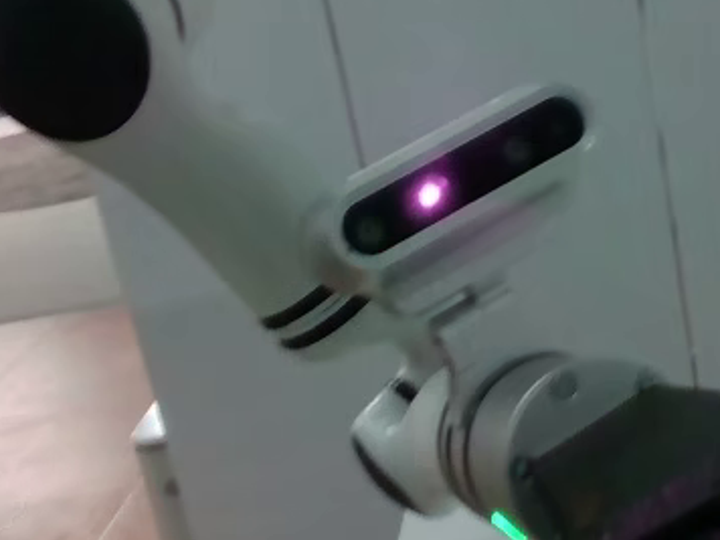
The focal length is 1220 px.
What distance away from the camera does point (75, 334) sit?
130.81 inches

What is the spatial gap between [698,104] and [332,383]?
0.591 metres

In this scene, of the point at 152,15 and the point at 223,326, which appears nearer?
the point at 152,15

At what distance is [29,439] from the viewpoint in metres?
2.734

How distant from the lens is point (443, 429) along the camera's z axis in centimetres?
43.5

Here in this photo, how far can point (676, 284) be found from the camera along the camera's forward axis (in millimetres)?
1390

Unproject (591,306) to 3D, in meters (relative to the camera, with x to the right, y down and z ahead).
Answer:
(0.273, 0.043, 1.428)

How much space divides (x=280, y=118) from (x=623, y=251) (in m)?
0.433

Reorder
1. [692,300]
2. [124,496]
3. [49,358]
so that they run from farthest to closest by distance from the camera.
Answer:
[49,358], [124,496], [692,300]

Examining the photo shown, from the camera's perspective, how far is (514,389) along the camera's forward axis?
40.2 cm

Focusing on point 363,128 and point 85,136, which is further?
point 363,128

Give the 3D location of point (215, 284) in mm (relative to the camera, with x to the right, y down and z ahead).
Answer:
(-182, 18, 1579)

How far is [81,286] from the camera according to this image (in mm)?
3644

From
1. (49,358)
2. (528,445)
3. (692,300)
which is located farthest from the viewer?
(49,358)

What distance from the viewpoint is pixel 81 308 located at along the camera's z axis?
11.501ft

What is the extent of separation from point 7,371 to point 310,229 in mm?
2892

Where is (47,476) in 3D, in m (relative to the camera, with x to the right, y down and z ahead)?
(-0.615, 0.410, 2.534)

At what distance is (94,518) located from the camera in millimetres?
2320

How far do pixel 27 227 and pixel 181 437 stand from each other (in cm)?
290.6

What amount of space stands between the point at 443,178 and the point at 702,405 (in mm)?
112

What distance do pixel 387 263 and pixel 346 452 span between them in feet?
4.075

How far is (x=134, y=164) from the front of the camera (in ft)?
1.332

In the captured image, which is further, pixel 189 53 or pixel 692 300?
pixel 692 300
